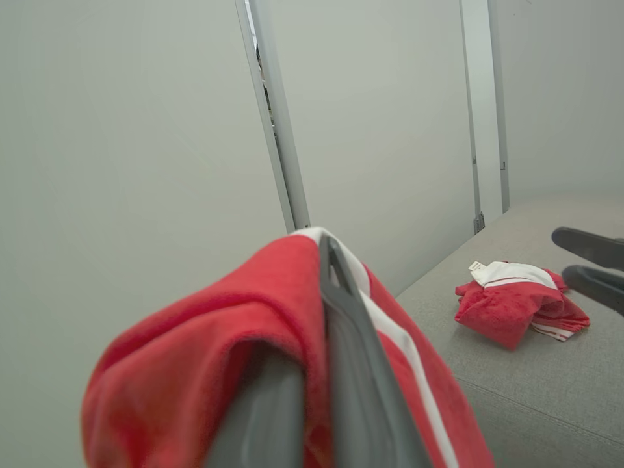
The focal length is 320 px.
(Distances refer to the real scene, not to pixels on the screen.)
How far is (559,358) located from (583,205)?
2.367ft

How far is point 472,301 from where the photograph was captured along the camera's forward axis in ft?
1.580

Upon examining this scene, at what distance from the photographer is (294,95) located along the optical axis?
2.393 ft

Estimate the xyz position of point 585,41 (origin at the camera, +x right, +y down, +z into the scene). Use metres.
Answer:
(0.808, -0.567, 0.853)

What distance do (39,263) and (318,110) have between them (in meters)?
0.632

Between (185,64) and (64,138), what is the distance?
0.238 metres

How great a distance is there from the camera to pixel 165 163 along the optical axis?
1.861 ft

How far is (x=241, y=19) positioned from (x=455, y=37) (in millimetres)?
975

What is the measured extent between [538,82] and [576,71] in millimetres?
106

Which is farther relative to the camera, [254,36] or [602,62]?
[602,62]

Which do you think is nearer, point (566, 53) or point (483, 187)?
point (566, 53)

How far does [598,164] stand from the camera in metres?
0.946

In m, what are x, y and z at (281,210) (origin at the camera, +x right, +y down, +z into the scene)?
(-0.071, -0.054, 0.748)

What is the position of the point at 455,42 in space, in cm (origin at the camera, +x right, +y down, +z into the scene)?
(57.2, -76.1, 120.1)

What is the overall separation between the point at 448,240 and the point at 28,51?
135.5cm

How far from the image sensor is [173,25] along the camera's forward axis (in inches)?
21.58

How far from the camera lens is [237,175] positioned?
666 mm

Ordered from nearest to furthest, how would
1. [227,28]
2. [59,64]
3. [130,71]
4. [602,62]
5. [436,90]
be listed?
[59,64] → [130,71] → [227,28] → [602,62] → [436,90]

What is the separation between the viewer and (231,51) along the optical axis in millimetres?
623

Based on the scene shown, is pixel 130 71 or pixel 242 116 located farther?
pixel 242 116

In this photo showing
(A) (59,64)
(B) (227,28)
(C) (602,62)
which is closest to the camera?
(A) (59,64)

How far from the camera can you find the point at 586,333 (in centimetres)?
42.7

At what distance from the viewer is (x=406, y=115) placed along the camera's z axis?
3.385ft
